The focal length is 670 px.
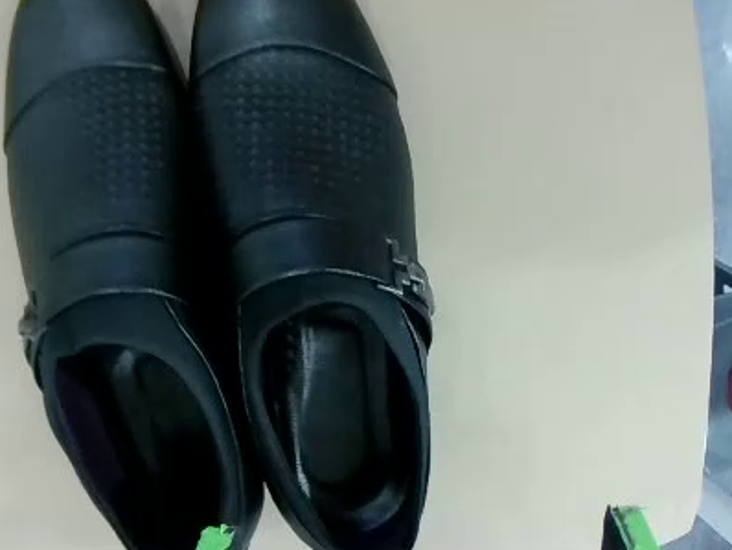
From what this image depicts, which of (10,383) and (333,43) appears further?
(10,383)

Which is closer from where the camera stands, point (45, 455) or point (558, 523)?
point (45, 455)

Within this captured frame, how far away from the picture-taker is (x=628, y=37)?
1.024 ft

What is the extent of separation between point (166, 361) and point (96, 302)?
0.030 m

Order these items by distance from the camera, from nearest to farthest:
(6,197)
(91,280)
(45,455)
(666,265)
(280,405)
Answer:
1. (91,280)
2. (280,405)
3. (6,197)
4. (45,455)
5. (666,265)

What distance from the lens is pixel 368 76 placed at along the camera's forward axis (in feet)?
0.858

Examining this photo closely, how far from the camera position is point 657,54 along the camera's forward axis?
1.036ft

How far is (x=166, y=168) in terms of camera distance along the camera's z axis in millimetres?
238

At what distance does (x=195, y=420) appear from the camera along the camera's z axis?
22.6 cm

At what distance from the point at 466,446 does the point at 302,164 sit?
0.180m

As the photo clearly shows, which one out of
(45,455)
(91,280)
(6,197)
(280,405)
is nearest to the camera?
(91,280)

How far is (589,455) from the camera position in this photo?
0.350 meters

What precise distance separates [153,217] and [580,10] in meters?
0.229

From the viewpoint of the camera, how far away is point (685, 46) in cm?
31.7

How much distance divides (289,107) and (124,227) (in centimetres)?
7.6

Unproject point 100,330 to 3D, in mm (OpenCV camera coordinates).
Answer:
(-85, 17, 201)

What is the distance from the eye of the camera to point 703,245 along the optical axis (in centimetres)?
33.8

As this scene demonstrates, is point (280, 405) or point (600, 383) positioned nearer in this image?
point (280, 405)

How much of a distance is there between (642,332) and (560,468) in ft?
0.290

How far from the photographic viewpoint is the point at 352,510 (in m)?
0.250

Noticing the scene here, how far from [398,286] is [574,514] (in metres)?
0.214

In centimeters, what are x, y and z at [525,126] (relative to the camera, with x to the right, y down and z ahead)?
(7.7, -7.3, 31.3)

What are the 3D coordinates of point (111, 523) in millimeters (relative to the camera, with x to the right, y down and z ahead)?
(-97, 93, 227)
